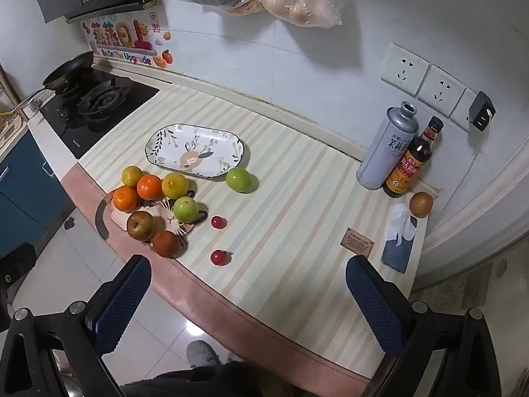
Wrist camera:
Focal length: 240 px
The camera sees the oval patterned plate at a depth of 61.0 cm.
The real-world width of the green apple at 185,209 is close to 5.4 cm.
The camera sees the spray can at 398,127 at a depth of 38.2 cm.
